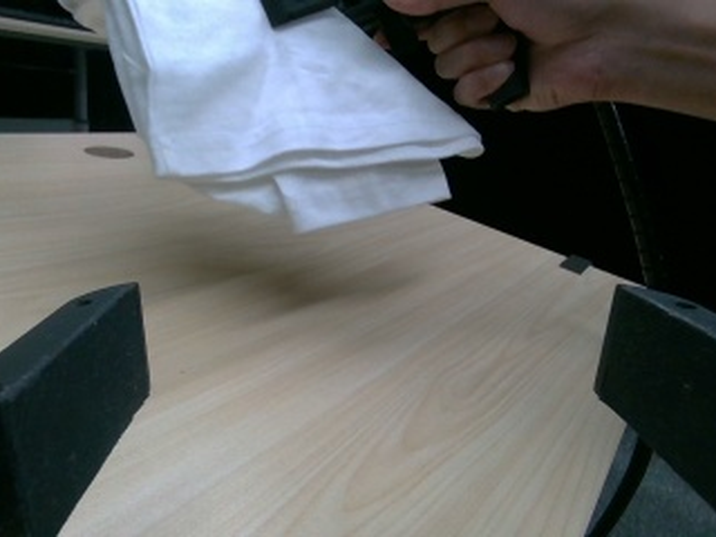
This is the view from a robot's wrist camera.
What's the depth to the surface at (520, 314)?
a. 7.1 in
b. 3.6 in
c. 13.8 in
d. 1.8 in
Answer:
c
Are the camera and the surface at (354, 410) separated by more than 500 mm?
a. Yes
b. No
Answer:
b
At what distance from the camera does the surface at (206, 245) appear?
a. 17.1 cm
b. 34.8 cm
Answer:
b
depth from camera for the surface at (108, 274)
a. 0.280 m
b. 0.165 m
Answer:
a
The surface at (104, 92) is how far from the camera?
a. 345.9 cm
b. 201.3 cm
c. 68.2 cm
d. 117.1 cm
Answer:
b
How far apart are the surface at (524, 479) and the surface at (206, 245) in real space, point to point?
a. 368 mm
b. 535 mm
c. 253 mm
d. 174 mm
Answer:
c
